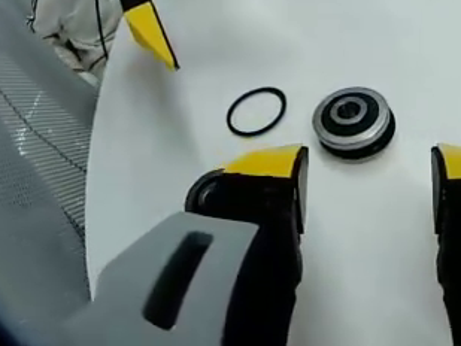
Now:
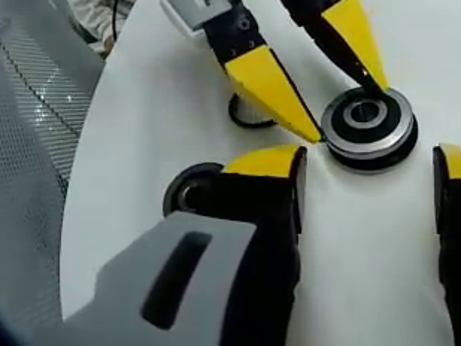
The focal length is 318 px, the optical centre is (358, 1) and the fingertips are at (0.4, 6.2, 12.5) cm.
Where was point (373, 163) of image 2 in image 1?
[357, 152]
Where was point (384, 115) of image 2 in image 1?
[364, 111]
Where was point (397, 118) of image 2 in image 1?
[376, 113]
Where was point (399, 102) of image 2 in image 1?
[376, 99]
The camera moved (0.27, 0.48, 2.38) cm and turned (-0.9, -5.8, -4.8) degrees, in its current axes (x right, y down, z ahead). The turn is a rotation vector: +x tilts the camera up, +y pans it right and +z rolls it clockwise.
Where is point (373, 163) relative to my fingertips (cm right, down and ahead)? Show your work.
In image 1: (357, 152)
Lens distortion: large, but it mostly cancels out here
Corrected for the turn = (357, 152) rotated by (0.9, 5.8, 4.8) degrees = (377, 147)
Disparity in y = 147 − 163 = -16 px
Pixels from centre = 147 − 1 = 146 px
Depth = (focal length × move down − pixels from centre × move ahead) / disparity = (318 × 0.48 − 146 × 2.38) / (-16) = (152.64 − 347.48) / (-16) = -194.84 / (-16) = 12.2 cm
Right of the camera ≈ 0.6 cm
Down from the camera ≈ 6.9 cm
Offset = (right, down, depth) − fingertips = (0.6, 6.9, 12.2) − (0.4, 6.2, 12.5) = (0.2, 0.7, -0.3) cm
If I closed now, would that point be between the fingertips? yes
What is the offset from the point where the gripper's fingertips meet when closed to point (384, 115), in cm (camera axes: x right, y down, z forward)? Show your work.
In image 1: (364, 111)
Lens distortion: small
Corrected for the turn = (364, 111) rotated by (0.9, 5.8, 4.8) degrees = (387, 107)
Disparity in y = 107 − 115 = -8 px, too small to triangulate
Depth ≈ 13.1 cm
Right of the camera ≈ 1.1 cm
Down from the camera ≈ 5.0 cm
Offset = (right, down, depth) − fingertips = (1.1, 5.0, 13.1) − (0.4, 6.2, 12.5) = (0.7, -1.2, 0.6) cm
If I closed now, would that point be between the fingertips? maybe
